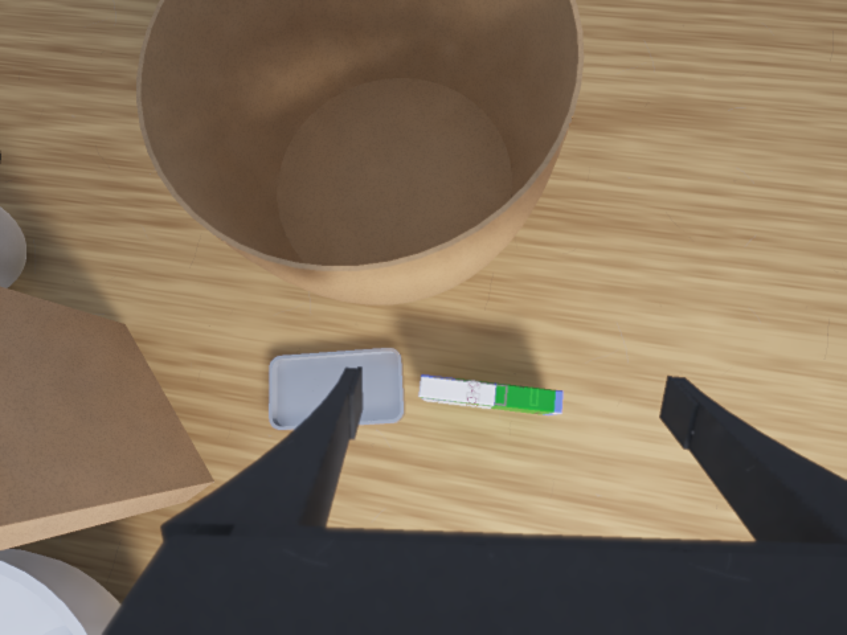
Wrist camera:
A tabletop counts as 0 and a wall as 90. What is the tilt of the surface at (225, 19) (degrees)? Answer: 87°.
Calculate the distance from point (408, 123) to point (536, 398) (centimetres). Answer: 19.9 centimetres.
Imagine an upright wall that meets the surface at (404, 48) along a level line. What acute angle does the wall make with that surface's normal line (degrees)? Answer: 74°.
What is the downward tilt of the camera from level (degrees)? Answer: 77°.
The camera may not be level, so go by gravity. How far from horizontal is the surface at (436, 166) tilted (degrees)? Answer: 0°.
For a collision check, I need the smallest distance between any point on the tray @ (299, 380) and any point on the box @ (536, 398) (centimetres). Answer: 1.2 centimetres.
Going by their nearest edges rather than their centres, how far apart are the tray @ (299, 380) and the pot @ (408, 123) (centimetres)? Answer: 2.6 centimetres.
